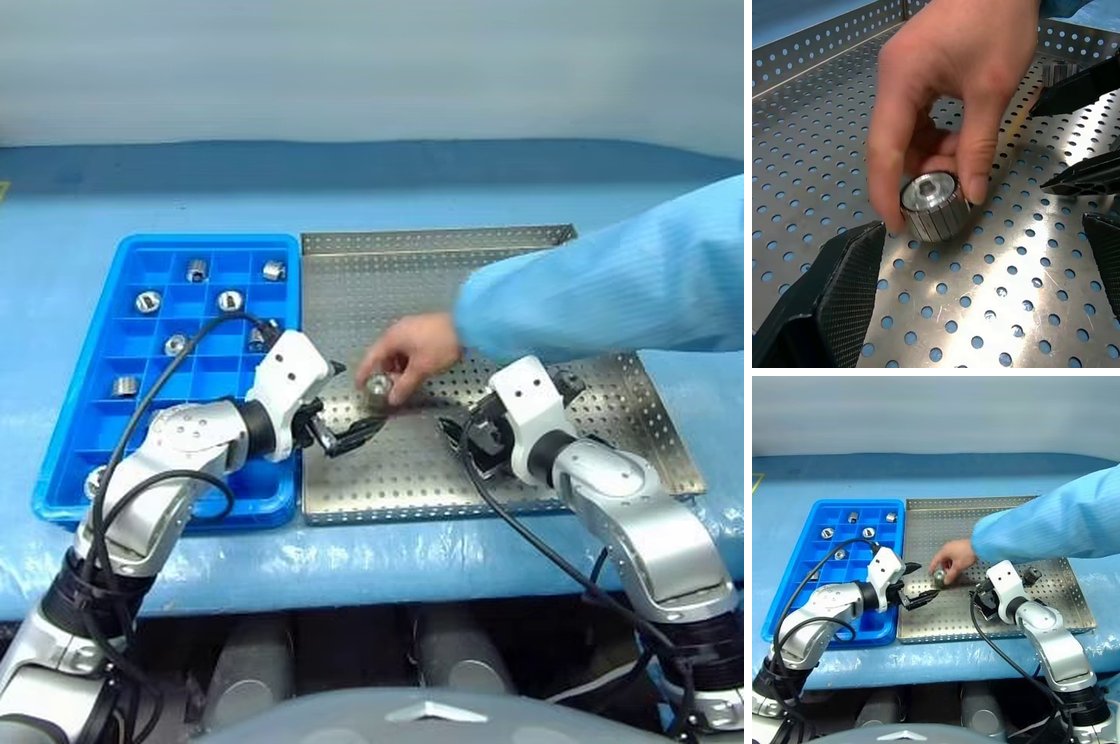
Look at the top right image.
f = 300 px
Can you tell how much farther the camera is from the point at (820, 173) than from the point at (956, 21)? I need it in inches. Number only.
5.0
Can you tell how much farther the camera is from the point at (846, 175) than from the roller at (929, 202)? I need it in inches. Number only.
3.6
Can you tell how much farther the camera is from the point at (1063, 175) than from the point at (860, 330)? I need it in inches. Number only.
4.4
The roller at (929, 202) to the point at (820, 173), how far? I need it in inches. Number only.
5.4
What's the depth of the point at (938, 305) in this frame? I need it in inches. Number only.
7.2
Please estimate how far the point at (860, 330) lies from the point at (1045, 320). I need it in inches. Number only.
5.2
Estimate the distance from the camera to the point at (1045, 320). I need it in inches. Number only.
6.9
